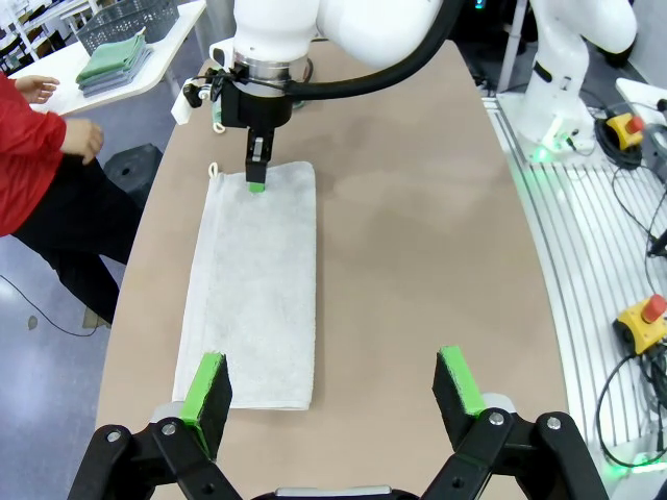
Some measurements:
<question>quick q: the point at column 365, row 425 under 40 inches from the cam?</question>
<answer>Yes</answer>
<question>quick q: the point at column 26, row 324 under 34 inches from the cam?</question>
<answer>No</answer>
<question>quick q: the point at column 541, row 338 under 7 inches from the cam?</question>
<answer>No</answer>
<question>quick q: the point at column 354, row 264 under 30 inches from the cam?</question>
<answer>Yes</answer>
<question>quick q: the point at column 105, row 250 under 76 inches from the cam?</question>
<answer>Yes</answer>
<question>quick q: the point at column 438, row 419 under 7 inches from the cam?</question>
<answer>No</answer>
